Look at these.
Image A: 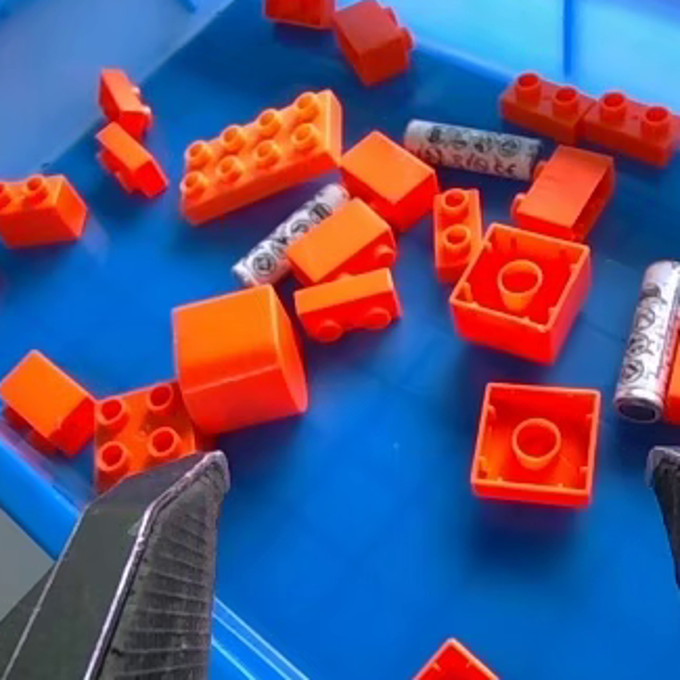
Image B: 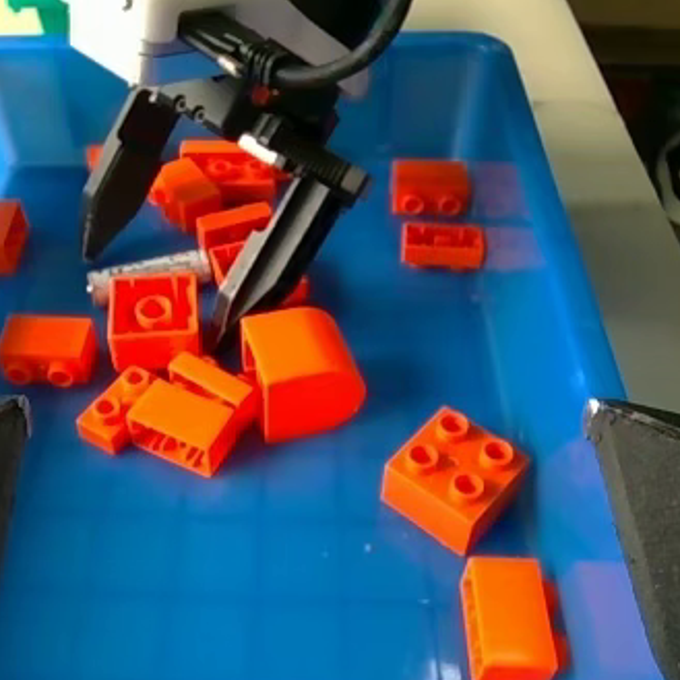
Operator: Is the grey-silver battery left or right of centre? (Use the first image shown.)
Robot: Right.
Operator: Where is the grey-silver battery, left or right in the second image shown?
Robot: Left.
